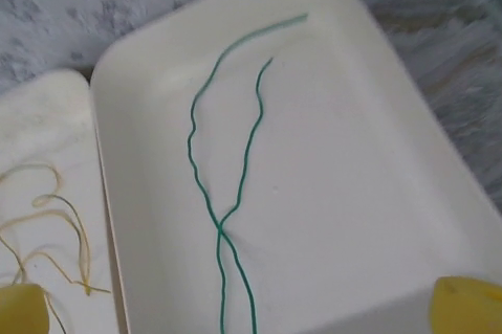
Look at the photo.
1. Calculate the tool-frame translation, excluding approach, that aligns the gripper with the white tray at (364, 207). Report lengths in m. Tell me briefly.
Go 0.108 metres right and 0.121 metres down.
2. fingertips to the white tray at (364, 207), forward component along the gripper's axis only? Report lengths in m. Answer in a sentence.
Only counting the approach direction, the white tray at (364, 207) is forward of the fingertip plane by 0.217 metres.
